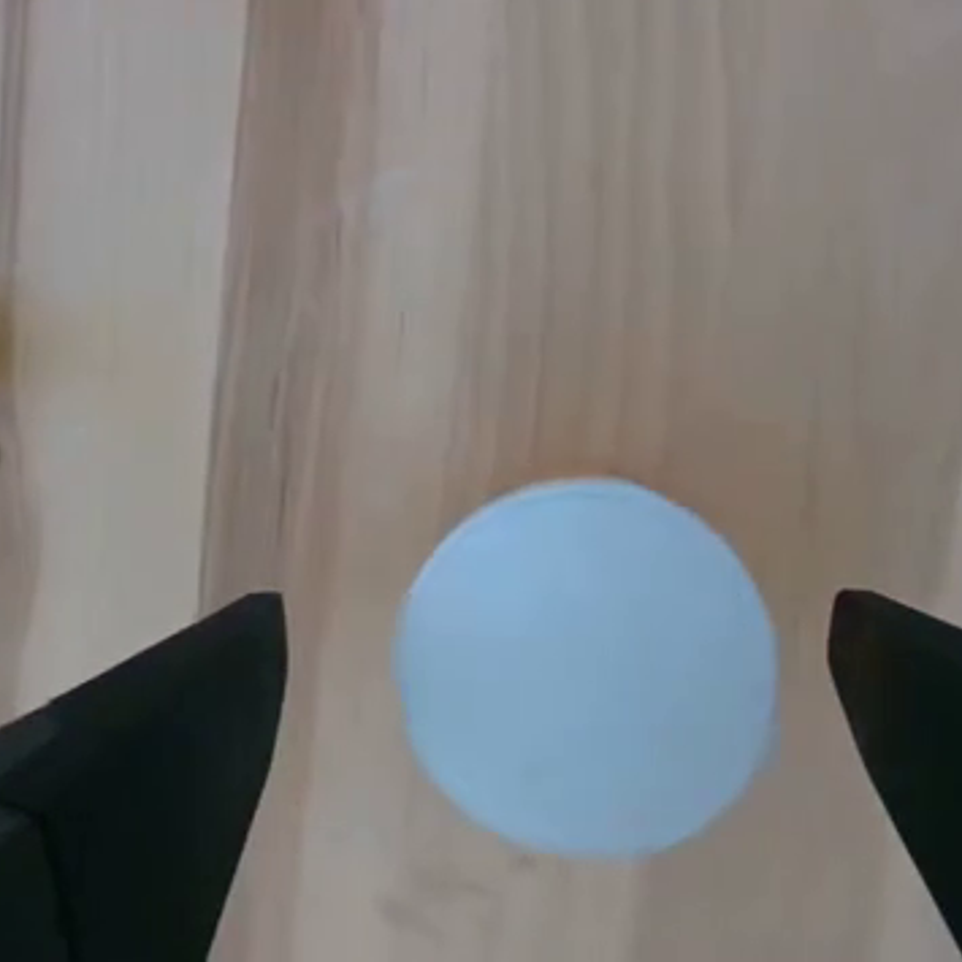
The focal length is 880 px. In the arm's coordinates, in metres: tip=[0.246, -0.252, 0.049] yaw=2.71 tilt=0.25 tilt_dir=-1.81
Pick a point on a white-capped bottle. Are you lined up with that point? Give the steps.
White-capped bottle: at (589, 662)
Spot straight below the gripper: (565, 635)
Offset right in the image ≈ 0.003 m
Offset up in the image ≈ -0.001 m
Image right, in the arm's axes = (cos(yaw), sin(yaw)) = (cos(2.71), sin(2.71)) = (-0.908, 0.418)
Image up, in the arm's axes = (-sin(yaw), cos(yaw)) = (-0.418, -0.908)
Move = offset right × image right + offset up × image up = 0.003 × (-0.908, 0.418) + (-0.001) × (-0.418, -0.908) = (-0.002, 0.002) m
Target = tip + move = (0.246, -0.252) + (-0.002, 0.002) = (0.244, -0.250) m
Length of the move = √((-0.002)² + 0.002²) = 0.003 m
Lined up (within 0.02 m)? 0.003 < 0.02, so yes
